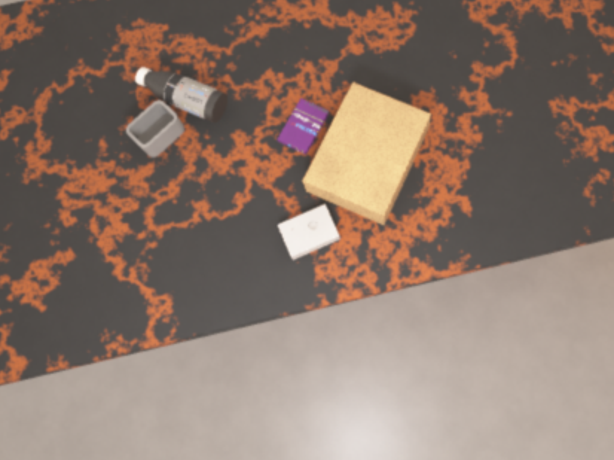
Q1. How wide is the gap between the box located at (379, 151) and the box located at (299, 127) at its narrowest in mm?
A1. about 27 mm

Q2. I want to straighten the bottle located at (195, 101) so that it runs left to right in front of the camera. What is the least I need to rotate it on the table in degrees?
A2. about 25°

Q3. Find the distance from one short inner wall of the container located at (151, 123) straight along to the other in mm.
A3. about 69 mm

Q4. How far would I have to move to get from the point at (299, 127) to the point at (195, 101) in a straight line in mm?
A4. about 178 mm

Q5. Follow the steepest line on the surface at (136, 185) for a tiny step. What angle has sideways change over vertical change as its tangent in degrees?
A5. about 90°

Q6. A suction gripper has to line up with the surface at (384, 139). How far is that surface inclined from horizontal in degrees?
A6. about 0°

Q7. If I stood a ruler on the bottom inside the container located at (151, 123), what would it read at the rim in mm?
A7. about 42 mm

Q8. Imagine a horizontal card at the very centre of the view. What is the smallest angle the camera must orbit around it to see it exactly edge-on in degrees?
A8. about 75°

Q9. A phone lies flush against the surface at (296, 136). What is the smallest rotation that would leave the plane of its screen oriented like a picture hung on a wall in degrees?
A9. about 89°

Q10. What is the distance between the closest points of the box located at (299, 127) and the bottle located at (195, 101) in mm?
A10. about 110 mm

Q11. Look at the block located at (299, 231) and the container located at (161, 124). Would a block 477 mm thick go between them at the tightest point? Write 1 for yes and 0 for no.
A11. 0

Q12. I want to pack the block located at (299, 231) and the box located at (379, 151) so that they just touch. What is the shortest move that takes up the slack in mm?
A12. about 13 mm

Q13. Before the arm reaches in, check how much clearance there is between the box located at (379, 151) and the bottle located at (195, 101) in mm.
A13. about 195 mm

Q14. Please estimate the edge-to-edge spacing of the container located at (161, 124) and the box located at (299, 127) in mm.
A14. about 165 mm

